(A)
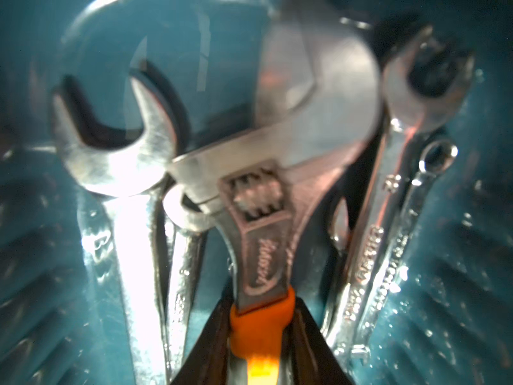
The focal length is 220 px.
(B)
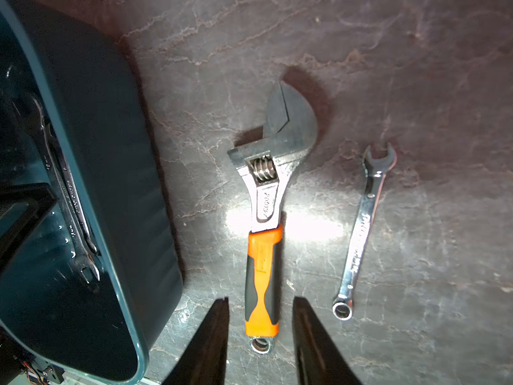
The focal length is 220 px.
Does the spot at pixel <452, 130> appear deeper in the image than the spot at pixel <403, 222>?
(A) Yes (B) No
B
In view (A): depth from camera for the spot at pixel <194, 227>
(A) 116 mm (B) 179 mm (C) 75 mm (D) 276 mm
C
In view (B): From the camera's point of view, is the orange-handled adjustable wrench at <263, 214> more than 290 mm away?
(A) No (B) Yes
A
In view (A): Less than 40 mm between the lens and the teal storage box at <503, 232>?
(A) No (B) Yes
A
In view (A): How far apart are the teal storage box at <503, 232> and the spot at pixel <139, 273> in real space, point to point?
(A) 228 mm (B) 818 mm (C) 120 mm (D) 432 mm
C
